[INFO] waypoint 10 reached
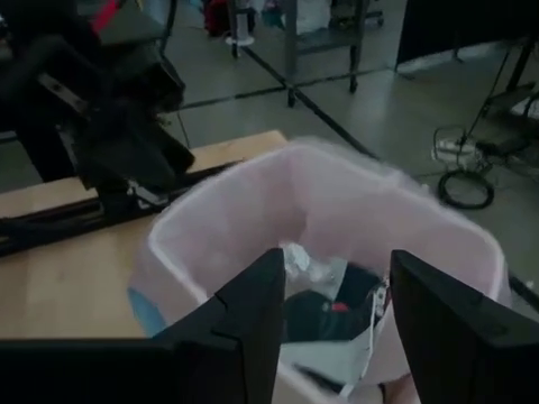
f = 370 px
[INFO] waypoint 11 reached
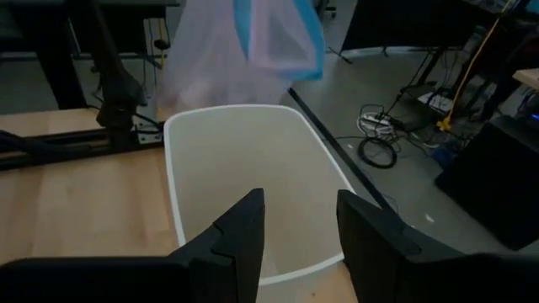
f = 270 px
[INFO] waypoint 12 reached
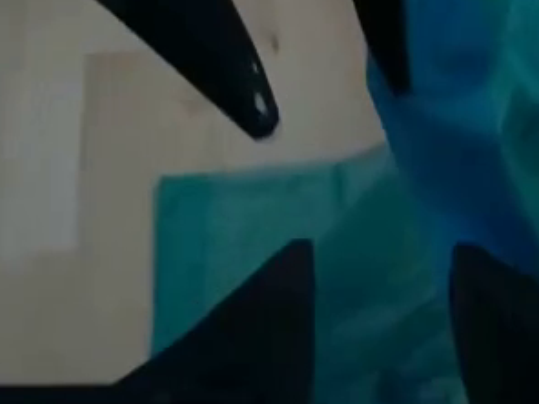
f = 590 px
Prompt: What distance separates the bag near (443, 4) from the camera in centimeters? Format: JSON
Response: {"estimate_cm": 12.0}

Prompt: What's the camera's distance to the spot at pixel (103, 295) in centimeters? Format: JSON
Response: {"estimate_cm": 34.1}

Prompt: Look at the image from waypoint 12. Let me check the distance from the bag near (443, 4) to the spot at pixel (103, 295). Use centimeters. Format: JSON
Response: {"estimate_cm": 27.2}

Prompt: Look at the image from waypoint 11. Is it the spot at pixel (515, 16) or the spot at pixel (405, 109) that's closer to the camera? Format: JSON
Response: {"estimate": "spot at pixel (515, 16)"}

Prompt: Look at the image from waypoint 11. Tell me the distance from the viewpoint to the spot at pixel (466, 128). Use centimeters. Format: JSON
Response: {"estimate_cm": 251.2}

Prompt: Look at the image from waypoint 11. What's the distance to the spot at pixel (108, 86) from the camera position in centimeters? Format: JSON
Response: {"estimate_cm": 50.4}

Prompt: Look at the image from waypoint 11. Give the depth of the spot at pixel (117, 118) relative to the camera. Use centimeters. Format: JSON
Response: {"estimate_cm": 54.7}

